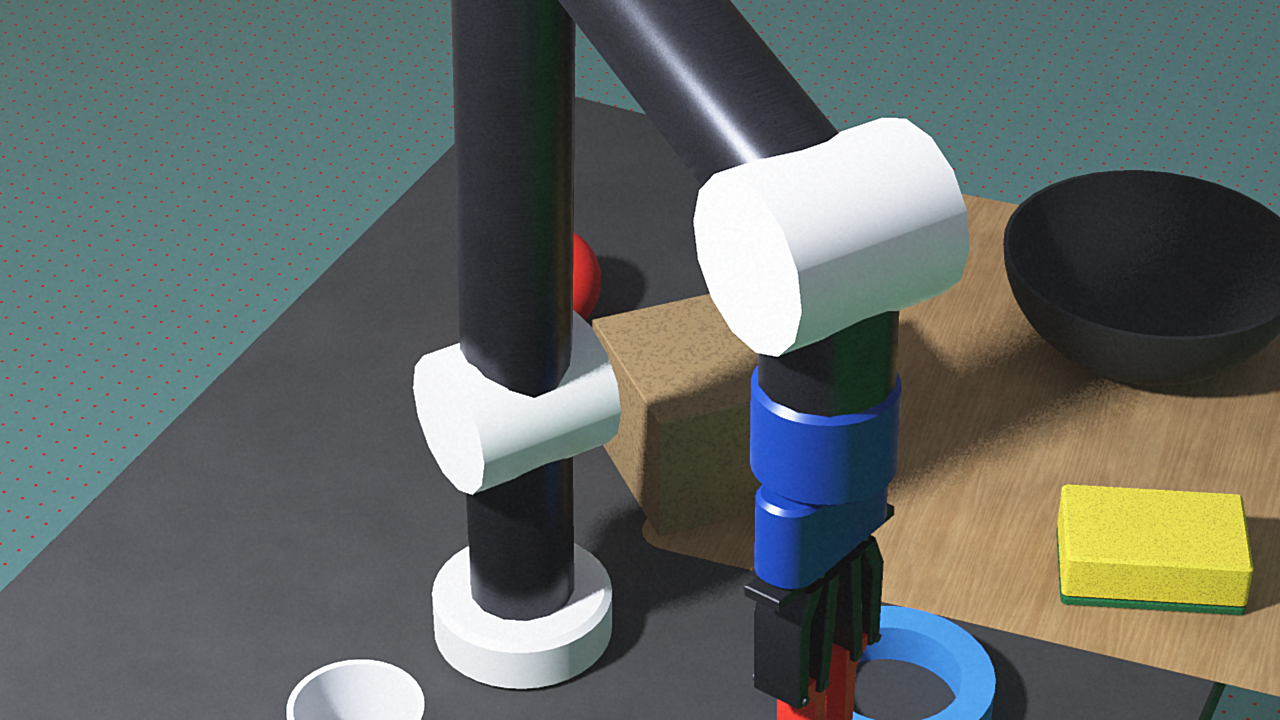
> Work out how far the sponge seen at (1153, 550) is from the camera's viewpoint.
1.52 meters.
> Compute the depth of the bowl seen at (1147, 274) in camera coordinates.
1.78 meters.
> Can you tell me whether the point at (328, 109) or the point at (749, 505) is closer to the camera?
The point at (749, 505).
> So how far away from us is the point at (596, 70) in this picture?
3.72 meters.
